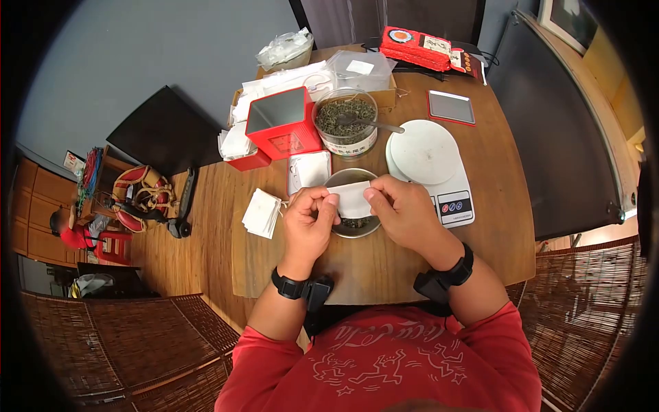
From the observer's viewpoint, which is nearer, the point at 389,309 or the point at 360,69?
the point at 360,69

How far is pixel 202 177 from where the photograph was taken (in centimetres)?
140.3

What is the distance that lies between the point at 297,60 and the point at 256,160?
28.0cm

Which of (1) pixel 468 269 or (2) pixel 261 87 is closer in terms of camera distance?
(1) pixel 468 269

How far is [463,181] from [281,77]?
456 millimetres

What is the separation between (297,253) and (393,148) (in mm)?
253

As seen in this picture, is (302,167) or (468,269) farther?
(302,167)

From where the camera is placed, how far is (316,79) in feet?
1.291

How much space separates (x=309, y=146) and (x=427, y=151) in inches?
9.16

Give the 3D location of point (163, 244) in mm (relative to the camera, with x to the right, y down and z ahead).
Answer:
(-1444, 310, 1366)

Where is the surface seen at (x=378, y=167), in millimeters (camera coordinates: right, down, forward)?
(93, -82, 408)

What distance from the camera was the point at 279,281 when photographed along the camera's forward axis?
322mm

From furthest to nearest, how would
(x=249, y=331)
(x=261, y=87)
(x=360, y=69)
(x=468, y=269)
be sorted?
(x=261, y=87) > (x=360, y=69) > (x=249, y=331) > (x=468, y=269)

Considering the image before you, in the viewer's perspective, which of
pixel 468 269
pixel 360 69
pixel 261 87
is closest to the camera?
pixel 468 269

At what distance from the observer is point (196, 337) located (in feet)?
2.559

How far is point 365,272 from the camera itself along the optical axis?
37.2cm

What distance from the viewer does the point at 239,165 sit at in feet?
1.531

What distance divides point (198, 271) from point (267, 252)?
1.218 meters

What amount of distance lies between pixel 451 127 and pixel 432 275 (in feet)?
1.060

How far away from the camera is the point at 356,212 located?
327 millimetres

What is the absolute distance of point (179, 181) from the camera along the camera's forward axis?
4.860 ft

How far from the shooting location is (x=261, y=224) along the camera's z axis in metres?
0.405

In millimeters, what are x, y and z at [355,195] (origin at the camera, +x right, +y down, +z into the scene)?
(36, -20, 312)
